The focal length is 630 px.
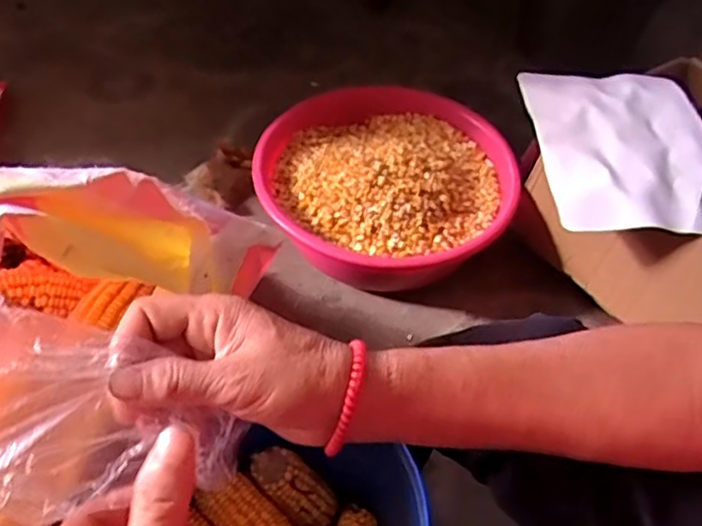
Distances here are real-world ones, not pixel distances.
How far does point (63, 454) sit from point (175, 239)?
0.637 feet

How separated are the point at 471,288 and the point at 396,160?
205 millimetres

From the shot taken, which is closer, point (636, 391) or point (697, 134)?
point (636, 391)

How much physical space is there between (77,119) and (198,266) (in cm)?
87.4

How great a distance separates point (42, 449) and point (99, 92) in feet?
3.433

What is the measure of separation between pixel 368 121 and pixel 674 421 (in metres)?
0.792

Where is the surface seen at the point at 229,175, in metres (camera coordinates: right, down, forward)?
(-0.198, -0.143, 1.036)

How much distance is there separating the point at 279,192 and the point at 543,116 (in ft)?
1.231

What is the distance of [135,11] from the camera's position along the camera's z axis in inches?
54.77

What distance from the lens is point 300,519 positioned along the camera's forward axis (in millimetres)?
602

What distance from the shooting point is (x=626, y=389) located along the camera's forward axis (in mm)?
305

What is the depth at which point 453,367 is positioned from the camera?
0.313 m

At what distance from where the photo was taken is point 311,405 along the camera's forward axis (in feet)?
0.948

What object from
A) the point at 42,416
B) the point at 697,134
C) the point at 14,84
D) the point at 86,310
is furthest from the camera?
the point at 14,84

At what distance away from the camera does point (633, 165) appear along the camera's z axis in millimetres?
770

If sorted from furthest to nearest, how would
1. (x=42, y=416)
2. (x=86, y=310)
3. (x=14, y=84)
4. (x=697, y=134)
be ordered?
(x=14, y=84)
(x=697, y=134)
(x=86, y=310)
(x=42, y=416)

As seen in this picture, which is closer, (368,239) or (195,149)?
(368,239)

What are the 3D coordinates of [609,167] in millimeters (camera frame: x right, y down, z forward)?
(313, -115, 764)

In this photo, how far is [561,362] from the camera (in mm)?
316

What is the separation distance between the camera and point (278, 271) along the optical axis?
0.931 meters

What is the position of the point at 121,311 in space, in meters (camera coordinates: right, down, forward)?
(-0.181, 0.038, 0.501)

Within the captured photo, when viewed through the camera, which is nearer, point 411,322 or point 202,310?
point 202,310

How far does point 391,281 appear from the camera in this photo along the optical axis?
0.880 metres
